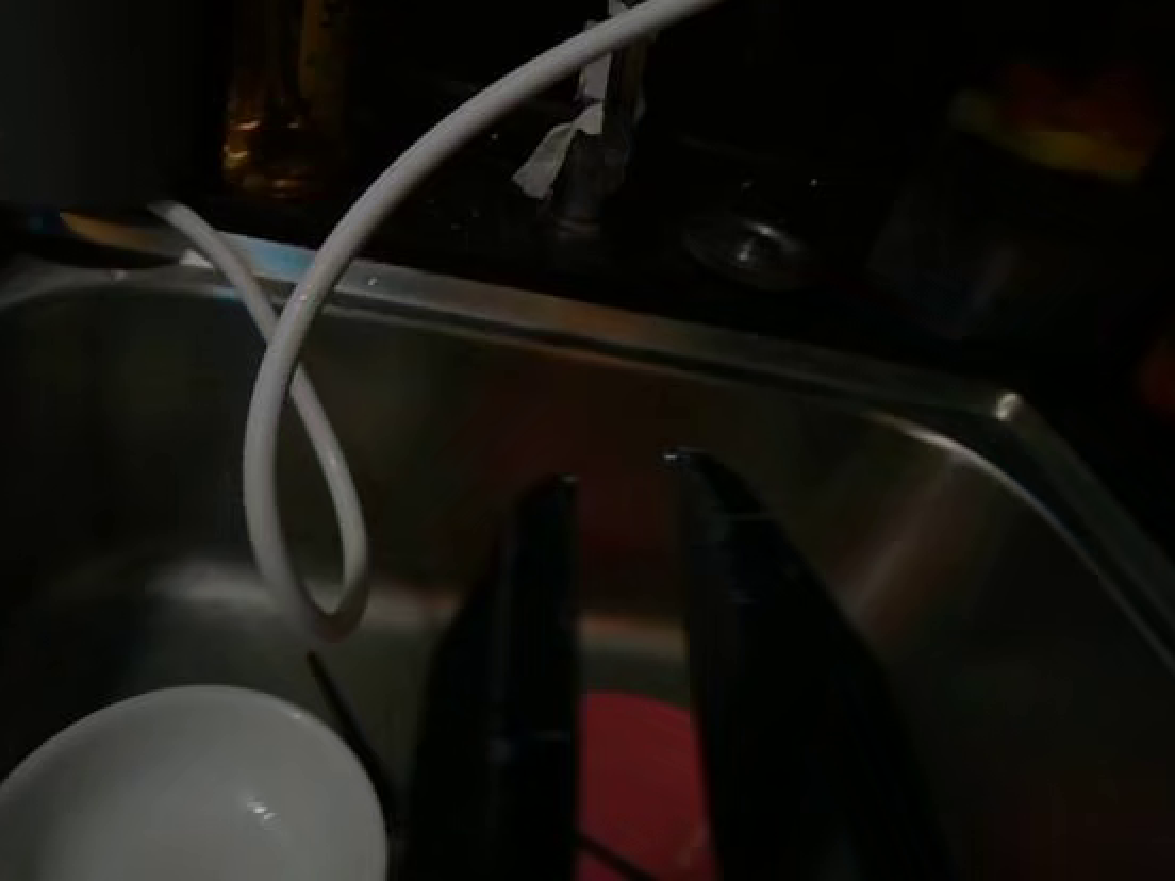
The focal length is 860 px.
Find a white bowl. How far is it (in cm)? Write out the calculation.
Pixel: (194, 796)
Edge pixels: (1, 783), (369, 783)
Size in pixels = 369 - 1 = 368 px
Physical size ≈ 14.0 cm
Distance from the camera = focal length × physical size / size in pixels = 860 × 14.0 / 368 = 32.7 cm
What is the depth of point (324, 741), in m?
0.38
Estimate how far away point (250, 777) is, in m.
0.36
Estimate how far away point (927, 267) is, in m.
0.48
